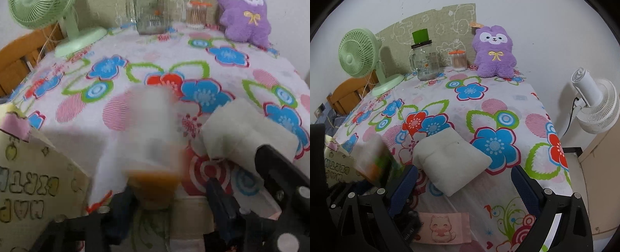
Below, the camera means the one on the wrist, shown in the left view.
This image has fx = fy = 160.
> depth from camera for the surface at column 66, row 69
278 millimeters.
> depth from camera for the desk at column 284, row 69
223 millimeters.
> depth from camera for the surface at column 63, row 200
87 millimeters.
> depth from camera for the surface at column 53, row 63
325 millimeters.
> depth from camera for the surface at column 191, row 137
146 millimeters.
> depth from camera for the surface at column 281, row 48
372 millimeters.
